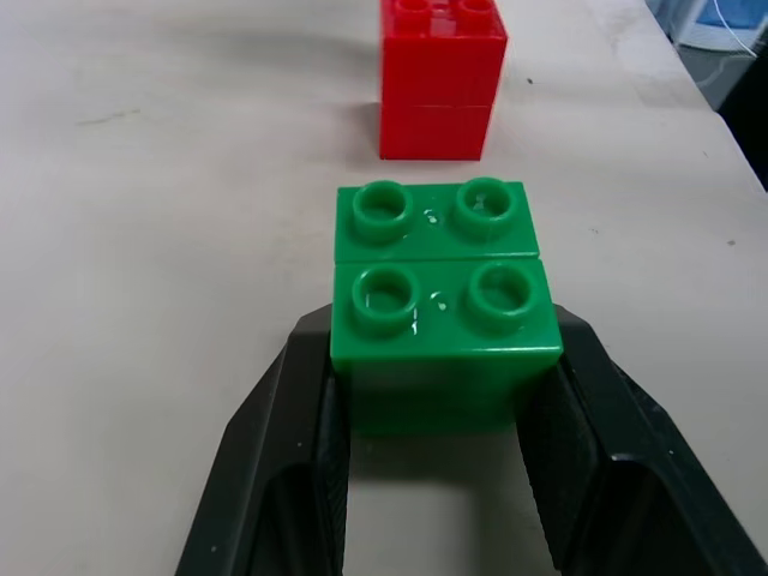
Operator: In this picture, how far from the camera is the green cube @ (447,335)? Measure in centimetres. Format: JSON
Robot: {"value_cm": 7.1}
Operator: Edge to edge, how wide is the green cube @ (447,335)? Measure in centimetres. Format: JSON
Robot: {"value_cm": 3.4}
